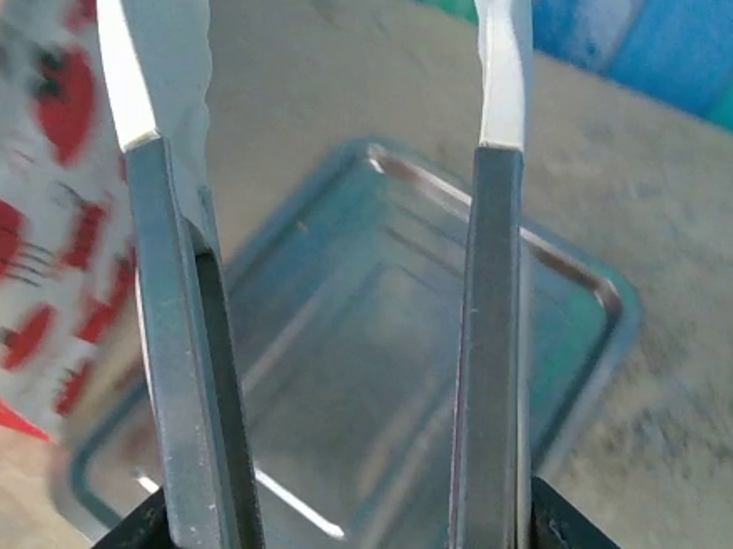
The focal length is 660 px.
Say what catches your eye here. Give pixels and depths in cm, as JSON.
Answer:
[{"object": "tray", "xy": [591, 294], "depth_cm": 48.0}]

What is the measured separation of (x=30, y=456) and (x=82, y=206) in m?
0.170

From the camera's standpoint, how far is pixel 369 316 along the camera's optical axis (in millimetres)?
457

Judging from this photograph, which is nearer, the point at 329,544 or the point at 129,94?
the point at 129,94

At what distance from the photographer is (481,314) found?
0.087m

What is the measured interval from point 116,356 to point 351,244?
0.182 metres

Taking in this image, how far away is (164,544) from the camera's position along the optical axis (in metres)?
0.077

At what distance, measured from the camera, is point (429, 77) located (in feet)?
1.885

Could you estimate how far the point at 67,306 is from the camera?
35.3cm

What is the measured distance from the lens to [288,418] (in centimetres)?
41.8

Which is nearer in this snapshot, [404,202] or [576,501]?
[576,501]

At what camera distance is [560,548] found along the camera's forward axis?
0.072 metres

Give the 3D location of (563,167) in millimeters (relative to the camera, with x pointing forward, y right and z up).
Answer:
(537, 159, 86)

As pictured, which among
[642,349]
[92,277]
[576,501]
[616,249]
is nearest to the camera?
[92,277]

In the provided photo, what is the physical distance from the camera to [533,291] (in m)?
0.478

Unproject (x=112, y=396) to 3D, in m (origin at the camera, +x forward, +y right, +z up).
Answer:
(0.413, -0.164, -0.079)

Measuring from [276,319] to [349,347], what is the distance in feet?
0.178

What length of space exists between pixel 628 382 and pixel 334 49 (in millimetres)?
368
